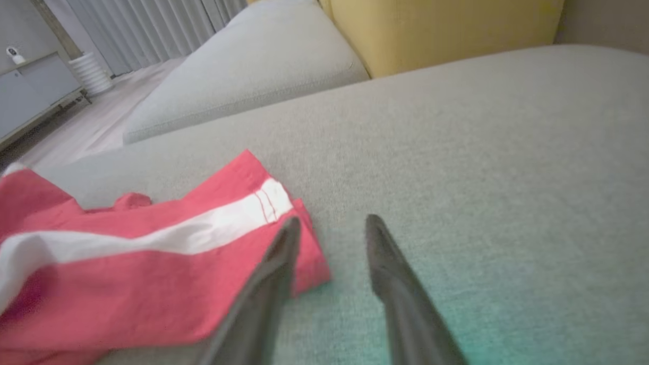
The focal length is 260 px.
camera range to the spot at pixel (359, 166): 0.192 meters
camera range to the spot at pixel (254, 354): 0.062 meters
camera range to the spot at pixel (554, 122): 0.188 meters
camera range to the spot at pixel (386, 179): 0.176 meters
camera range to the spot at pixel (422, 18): 0.416 meters
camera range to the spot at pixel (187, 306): 0.122 meters
